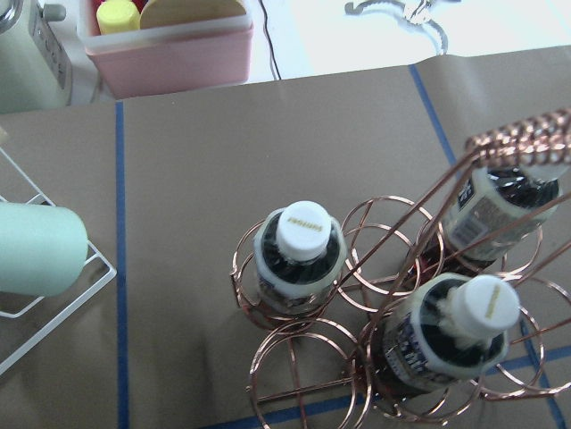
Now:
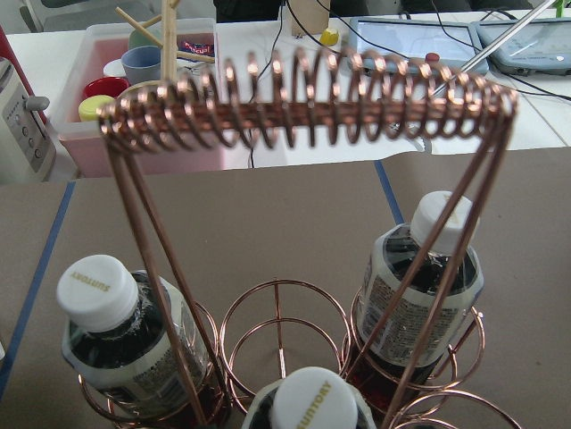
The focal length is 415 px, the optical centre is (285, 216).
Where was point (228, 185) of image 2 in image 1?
[275, 98]
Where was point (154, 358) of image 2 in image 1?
[335, 273]
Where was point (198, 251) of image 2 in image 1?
[262, 166]
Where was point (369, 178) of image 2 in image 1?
[406, 85]
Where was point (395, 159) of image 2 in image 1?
[429, 64]
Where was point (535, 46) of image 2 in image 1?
out of view
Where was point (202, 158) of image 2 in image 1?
[229, 66]
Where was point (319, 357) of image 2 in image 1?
[385, 252]
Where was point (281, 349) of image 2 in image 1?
[353, 249]
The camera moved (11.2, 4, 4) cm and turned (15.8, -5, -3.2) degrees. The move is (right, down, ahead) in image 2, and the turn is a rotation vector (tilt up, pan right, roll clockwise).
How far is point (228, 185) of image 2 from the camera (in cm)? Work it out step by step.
In image 1: (275, 98)
Lens distortion: small
Without the rotation = (275, 98) rotated by (-15.8, 5, 3.2) degrees = (314, 216)
Disparity in x = 314 − 228 = 86 px
Pixels from centre = 314 − 285 = 29 px
Depth = (focal length × move right − pixels from centre × move ahead) ÷ disparity = (415 × 11.2 − 29 × 4) ÷ 86 = (4648 − 116) ÷ 86 = 4532 ÷ 86 = 52.7 cm
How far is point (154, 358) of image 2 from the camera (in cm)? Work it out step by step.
In image 1: (335, 273)
Lens distortion: small
Without the rotation = (335, 273) rotated by (-15.8, 5, 3.2) degrees = (371, 404)
Disparity in x = 371 − 154 = 217 px
Pixels from centre = 371 − 285 = 86 px
Depth = (focal length × move right − pixels from centre × move ahead) ÷ disparity = (415 × 11.2 − 86 × 4) ÷ 217 = (4648 − 344) ÷ 217 = 4304 ÷ 217 = 19.8 cm
